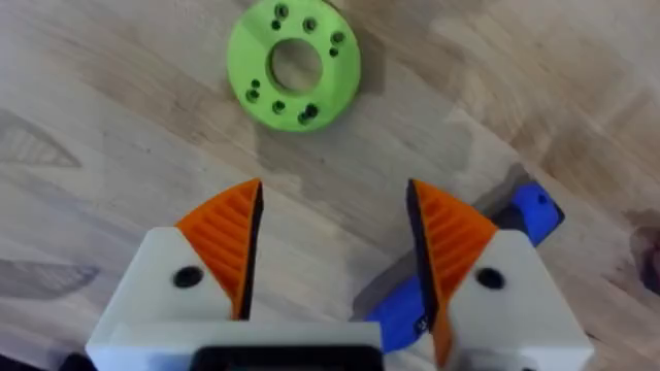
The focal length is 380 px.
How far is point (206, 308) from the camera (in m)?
0.13
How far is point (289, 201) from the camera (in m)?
0.32
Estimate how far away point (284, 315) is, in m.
0.37
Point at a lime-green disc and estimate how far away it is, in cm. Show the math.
Pixel: (278, 21)
Edges: (228, 65), (360, 65)
Span in pixels = 360 - 228 = 132 px
Real span ≈ 8.7 cm
Depth = focal length × real span / span in pixels = 380 × 8.7 / 132 = 25.0 cm
